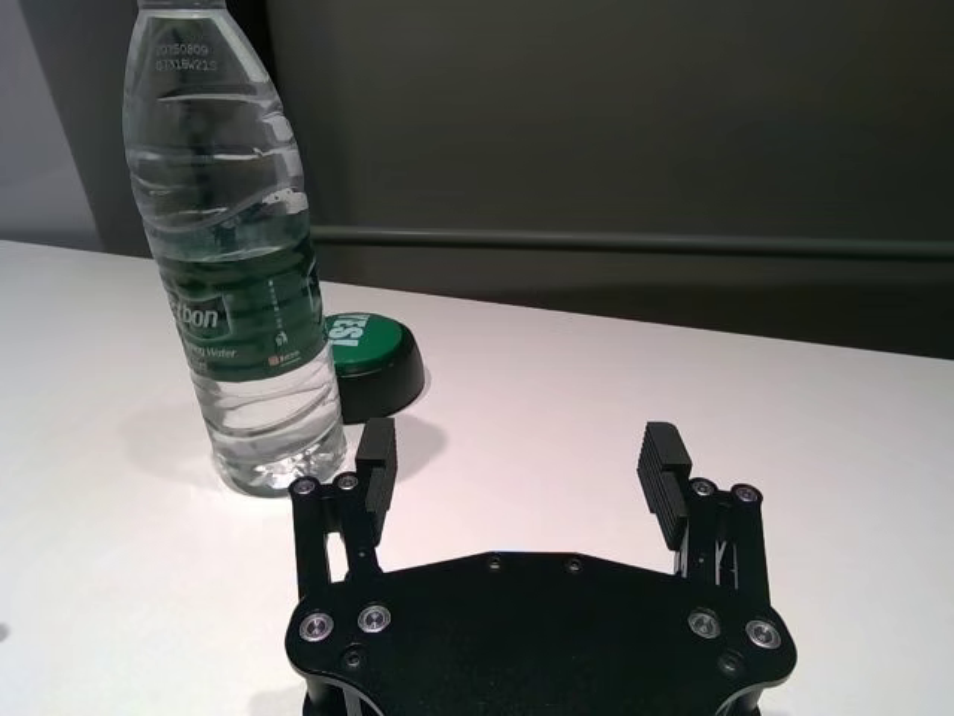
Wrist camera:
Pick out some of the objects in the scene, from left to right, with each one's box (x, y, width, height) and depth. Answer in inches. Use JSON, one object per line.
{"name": "clear plastic water bottle", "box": [124, 0, 220, 494], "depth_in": 7.9}
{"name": "green push button", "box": [326, 313, 99, 111], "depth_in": 13.1}

